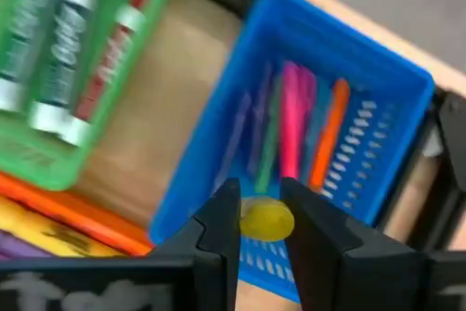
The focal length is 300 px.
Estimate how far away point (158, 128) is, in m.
0.211
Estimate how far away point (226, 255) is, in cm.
5.9
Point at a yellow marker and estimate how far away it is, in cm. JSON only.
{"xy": [265, 219], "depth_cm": 8.5}
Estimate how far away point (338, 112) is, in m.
0.215
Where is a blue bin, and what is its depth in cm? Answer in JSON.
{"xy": [314, 144], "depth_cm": 21.5}
